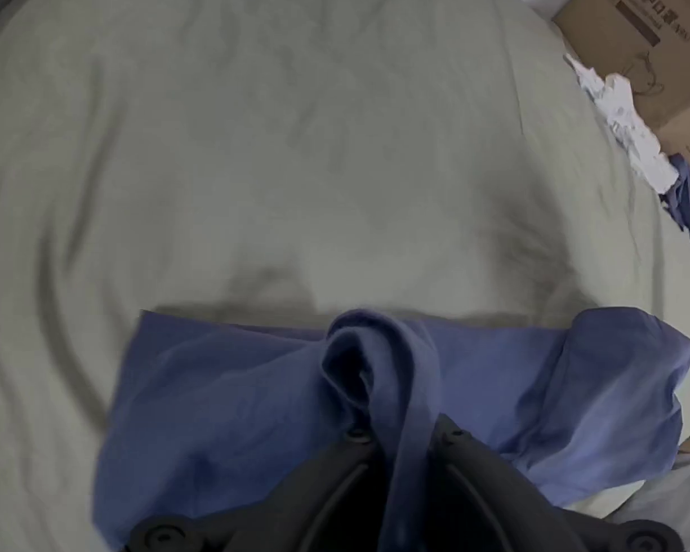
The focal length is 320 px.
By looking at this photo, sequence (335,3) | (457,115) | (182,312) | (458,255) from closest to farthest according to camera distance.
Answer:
(182,312) → (458,255) → (457,115) → (335,3)

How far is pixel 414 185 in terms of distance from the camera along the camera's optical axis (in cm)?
24.0

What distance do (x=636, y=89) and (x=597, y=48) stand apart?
0.677 feet

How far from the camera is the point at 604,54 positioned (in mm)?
510

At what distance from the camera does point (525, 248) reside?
0.250 m

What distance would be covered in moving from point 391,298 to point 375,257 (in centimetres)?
2.9

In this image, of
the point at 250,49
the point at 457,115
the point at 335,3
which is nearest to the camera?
the point at 250,49

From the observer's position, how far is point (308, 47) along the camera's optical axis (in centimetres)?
27.0

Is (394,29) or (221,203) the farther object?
(394,29)

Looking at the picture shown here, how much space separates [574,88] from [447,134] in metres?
0.448

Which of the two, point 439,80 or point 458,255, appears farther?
point 439,80

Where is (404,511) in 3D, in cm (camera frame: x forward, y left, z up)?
(7.9, -1.5, -7.2)

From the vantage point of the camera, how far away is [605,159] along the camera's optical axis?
0.368 meters

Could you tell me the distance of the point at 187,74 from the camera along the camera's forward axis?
0.742 feet

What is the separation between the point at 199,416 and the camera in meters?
0.133

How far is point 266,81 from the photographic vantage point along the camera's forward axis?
0.241 meters

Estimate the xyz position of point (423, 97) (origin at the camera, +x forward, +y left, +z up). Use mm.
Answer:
(283, -72, 180)

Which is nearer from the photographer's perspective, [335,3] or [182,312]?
[182,312]

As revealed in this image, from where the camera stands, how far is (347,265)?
20.5 cm

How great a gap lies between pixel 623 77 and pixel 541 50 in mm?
269

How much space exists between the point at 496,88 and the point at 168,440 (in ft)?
1.532

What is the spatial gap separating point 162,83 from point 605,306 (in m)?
0.476

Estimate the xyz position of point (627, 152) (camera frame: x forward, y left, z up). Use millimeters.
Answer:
(406, -515, 242)
